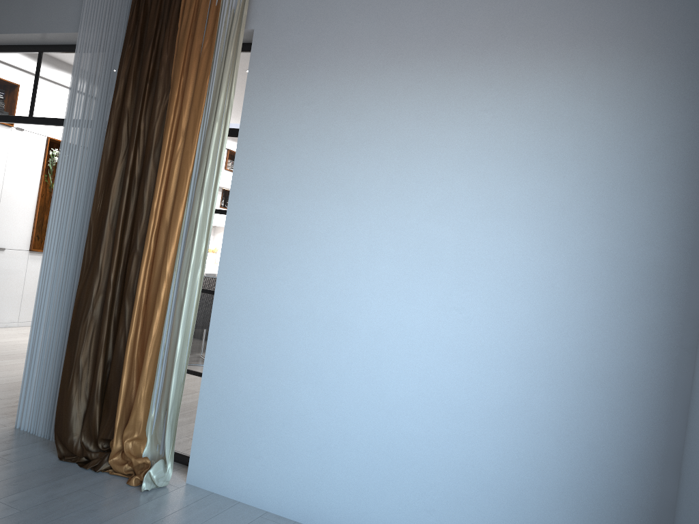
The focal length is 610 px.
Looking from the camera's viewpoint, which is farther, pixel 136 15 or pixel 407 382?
pixel 136 15

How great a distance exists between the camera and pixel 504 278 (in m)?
2.92

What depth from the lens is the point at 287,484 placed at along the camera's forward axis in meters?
3.28

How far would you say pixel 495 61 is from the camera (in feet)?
9.88

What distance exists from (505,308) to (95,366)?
2416mm

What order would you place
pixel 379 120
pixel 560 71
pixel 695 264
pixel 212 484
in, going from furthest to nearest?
pixel 212 484 → pixel 379 120 → pixel 560 71 → pixel 695 264

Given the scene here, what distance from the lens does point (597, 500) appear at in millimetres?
2684

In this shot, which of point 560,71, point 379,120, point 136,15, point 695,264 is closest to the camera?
point 695,264

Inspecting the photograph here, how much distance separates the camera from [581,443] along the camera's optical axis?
8.95ft

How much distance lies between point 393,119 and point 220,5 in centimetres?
134

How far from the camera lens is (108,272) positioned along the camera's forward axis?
373cm

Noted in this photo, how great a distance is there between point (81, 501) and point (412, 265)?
2.09 metres

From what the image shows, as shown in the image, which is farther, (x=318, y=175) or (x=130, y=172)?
(x=130, y=172)

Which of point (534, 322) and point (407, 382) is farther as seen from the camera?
point (407, 382)

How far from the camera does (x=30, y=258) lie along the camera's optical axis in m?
7.53

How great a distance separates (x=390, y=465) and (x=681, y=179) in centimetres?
192

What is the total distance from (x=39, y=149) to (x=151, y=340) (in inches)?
200

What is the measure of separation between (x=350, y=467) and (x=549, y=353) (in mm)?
1178

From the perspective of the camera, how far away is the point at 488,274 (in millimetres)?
2945

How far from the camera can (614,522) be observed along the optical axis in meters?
2.65

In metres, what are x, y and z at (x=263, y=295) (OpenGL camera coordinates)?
(-0.49, -0.28, -3.43)

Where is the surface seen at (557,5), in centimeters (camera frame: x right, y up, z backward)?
(100, 116, -291)

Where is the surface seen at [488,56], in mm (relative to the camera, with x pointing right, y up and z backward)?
(695, 947, -3026)
